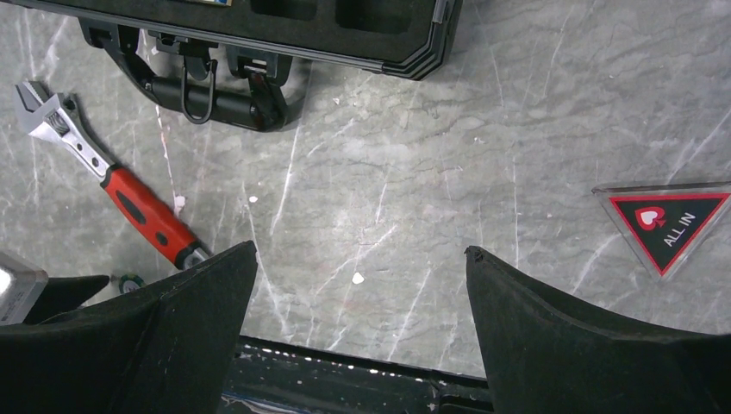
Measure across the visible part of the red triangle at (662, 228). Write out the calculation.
Real size: about 5.5 cm
Endpoints: (661, 185), (664, 278)
Size in pixels = sqrt((664 - 661)^2 + (278 - 185)^2) = 93 px
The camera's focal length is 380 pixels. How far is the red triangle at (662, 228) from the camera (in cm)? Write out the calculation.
Distance = focal length * real size / size in pixels = 380 * 5.5 / 93 = 22.5 cm
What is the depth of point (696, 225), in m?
0.205
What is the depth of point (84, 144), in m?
0.338
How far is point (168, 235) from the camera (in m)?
0.327
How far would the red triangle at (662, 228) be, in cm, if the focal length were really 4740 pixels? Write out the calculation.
Distance = focal length * real size / size in pixels = 4740 * 5.5 / 93 = 280.3 cm
